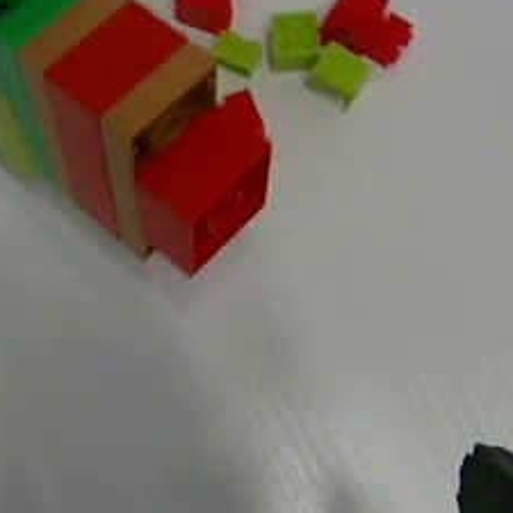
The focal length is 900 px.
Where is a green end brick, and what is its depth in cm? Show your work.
Position in the image: (292, 28)
Edges: (295, 12), (295, 69)
Apparent span = 69 − 12 = 57 px
Real span ≈ 2.0 cm
Distance from the camera = focal length × real span / apparent span = 900 × 2.0 / 57 = 31.6 cm
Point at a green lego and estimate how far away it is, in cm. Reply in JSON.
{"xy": [338, 74], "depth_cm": 29.8}
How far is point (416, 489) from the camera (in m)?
0.29
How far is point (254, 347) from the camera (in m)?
0.30
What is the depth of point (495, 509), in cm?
13.4
